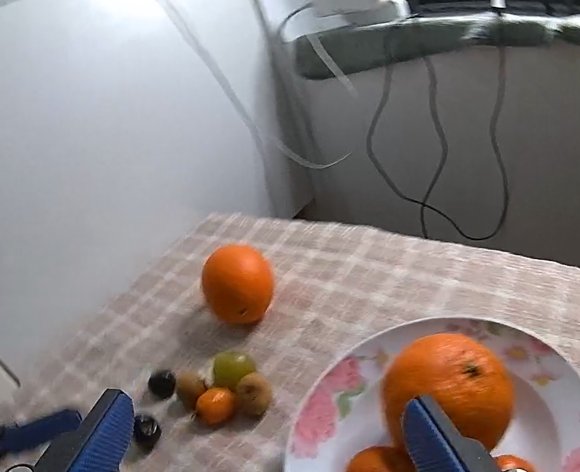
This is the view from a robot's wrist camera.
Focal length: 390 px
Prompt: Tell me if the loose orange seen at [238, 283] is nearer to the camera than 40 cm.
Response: Yes.

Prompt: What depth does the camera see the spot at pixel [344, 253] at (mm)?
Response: Around 386 mm.

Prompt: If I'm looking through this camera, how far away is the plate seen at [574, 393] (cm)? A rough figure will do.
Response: Around 16 cm.

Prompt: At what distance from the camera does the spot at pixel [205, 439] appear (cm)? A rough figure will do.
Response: Around 24 cm.

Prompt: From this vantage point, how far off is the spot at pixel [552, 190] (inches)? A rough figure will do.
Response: Around 20 in.

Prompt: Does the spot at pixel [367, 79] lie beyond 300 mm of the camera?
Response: Yes.

